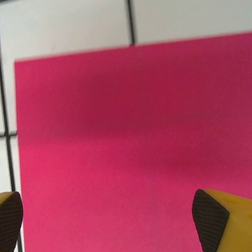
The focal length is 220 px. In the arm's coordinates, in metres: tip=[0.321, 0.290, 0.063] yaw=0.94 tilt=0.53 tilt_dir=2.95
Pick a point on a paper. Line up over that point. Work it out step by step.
Paper: pixel (148, 147)
Where the gripper would land: (125, 174)
Offset right in the image ≈ 0.014 m
Offset up in the image ≈ 0.018 m
Image right, in the arm's axes = (cos(yaw), sin(yaw)) = (cos(0.94), sin(0.94)) = (0.590, 0.808)
Image up, in the arm's axes = (-sin(yaw), cos(yaw)) = (-0.808, 0.590)
Move = offset right · image right + offset up · image up = 0.014 · (0.590, 0.808) + 0.018 · (-0.808, 0.590) = (-0.006, 0.022) m
New position = tip + move = (0.321, 0.290) + (-0.006, 0.022) = (0.315, 0.312) m
Distance to move = √((-0.006)² + 0.022²) = 0.023 m
Lined up to begin with (within 0.02 m)? 0.023 ≥ 0.02, so no
